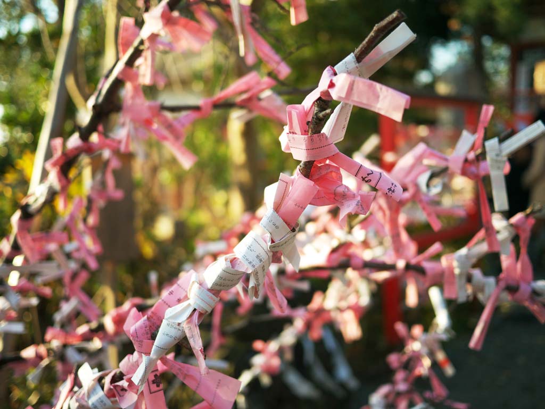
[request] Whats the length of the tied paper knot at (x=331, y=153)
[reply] Approx. 10.5 centimetres
